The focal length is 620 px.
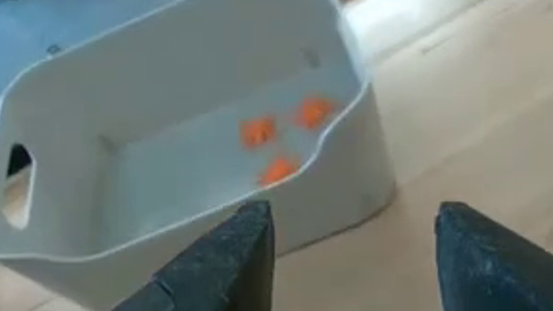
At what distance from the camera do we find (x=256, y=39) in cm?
37.5

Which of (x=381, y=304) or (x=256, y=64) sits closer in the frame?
(x=381, y=304)

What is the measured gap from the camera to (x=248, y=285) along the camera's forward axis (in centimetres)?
8.0

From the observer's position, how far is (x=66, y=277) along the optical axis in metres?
0.289

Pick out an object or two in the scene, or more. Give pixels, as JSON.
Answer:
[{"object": "clear tray", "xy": [70, 191]}]

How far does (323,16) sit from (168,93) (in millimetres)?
107

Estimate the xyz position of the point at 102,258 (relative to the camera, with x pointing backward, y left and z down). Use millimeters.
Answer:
(-282, 77, 45)

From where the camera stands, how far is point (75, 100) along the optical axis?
37.3 centimetres

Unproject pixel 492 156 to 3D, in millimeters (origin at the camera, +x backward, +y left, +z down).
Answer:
(-307, -108, 0)

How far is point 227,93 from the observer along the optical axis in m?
0.397

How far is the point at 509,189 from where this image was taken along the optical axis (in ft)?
0.958

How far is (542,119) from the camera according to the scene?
309 mm

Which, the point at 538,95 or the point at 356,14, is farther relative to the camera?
the point at 356,14

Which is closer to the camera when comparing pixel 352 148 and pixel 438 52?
pixel 352 148

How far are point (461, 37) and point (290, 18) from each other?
4.08 inches

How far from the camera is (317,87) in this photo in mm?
381

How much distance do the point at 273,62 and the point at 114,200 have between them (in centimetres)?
12.8

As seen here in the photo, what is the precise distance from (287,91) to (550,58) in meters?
0.155
